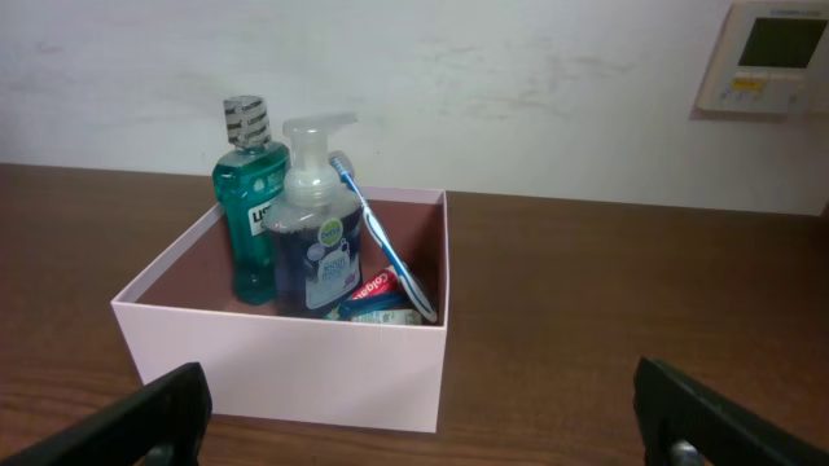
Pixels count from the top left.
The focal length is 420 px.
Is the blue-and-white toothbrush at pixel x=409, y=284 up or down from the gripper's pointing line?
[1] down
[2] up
1
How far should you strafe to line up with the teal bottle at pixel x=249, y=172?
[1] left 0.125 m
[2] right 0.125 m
1
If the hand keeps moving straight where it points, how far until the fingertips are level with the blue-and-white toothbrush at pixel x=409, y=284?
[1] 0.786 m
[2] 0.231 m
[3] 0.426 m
2
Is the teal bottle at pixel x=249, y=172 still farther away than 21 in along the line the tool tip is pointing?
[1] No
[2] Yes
1
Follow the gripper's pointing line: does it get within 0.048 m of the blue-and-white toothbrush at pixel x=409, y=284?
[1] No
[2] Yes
1
